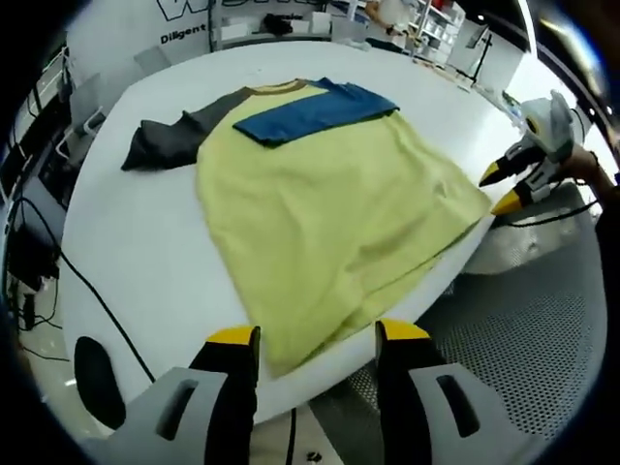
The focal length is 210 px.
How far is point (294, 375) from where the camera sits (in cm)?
12.2

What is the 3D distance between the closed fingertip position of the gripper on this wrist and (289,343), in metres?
0.034

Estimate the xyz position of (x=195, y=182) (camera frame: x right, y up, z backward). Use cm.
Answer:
(-13.3, 5.5, -19.6)

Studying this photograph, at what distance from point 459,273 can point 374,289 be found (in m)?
0.119

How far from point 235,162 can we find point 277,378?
217 millimetres

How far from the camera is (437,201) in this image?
217 mm

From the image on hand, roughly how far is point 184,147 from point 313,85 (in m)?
0.289

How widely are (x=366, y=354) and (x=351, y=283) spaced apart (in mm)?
59

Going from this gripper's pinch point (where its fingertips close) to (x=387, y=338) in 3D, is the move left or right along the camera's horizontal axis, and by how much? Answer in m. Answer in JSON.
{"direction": "right", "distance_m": 0.037}

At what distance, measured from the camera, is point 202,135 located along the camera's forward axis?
0.765 ft

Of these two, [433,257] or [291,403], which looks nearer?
[291,403]

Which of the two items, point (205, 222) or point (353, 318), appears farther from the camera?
point (205, 222)

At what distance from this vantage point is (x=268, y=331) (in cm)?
13.5

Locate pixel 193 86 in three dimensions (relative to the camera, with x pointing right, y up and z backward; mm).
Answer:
(-304, 363, -349)

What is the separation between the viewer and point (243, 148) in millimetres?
226

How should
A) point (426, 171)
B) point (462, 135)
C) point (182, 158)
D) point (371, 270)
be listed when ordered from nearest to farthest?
point (371, 270)
point (182, 158)
point (426, 171)
point (462, 135)

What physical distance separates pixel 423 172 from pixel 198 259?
278 mm

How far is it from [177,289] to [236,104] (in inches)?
11.98

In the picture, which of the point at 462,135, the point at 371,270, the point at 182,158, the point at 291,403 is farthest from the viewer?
the point at 462,135

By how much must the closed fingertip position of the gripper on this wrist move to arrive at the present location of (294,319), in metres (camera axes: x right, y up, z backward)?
(-0.012, -0.014, -0.017)

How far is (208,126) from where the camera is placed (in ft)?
0.800

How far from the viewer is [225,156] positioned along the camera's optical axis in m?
0.217

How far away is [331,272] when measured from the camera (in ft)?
0.530

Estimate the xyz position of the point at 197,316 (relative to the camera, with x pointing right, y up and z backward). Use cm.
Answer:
(-9.3, -6.6, -13.3)

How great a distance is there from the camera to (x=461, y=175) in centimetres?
25.5

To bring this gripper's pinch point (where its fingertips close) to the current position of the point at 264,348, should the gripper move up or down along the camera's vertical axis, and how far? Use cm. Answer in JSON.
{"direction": "down", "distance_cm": 3.4}

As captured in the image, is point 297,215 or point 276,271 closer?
point 276,271
